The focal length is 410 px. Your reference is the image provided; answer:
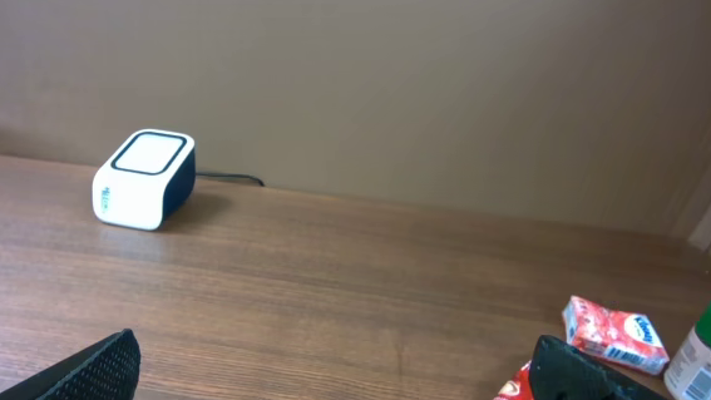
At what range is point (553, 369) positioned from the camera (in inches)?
3.43

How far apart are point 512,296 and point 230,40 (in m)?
0.481

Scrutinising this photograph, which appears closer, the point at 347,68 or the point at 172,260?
the point at 172,260

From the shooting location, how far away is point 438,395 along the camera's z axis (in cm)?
31.7

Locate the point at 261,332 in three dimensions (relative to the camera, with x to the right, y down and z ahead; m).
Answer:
(-0.083, 0.116, 0.351)

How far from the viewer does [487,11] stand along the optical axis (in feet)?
1.749

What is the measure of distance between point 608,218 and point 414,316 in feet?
1.422

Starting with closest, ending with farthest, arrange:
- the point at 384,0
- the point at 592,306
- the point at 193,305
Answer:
the point at 193,305
the point at 592,306
the point at 384,0

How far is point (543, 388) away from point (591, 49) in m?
0.585

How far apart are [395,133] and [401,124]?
0.016 meters

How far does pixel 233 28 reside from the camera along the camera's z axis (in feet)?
1.777

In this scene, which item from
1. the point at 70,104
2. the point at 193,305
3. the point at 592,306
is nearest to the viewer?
the point at 193,305

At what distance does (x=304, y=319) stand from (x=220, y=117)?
355mm

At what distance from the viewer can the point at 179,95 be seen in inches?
22.83

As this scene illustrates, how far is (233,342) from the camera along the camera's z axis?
0.336m

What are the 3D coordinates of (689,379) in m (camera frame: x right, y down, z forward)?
(0.269, 0.145, 0.338)

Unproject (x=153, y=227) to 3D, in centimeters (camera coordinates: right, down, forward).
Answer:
(-24.0, 3.3, 46.9)

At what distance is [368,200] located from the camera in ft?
2.079

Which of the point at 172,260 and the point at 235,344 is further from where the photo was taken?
the point at 172,260

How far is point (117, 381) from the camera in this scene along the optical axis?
83mm

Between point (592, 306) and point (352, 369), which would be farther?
point (592, 306)

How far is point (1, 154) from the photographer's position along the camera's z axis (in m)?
0.619

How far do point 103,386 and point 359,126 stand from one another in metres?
0.541
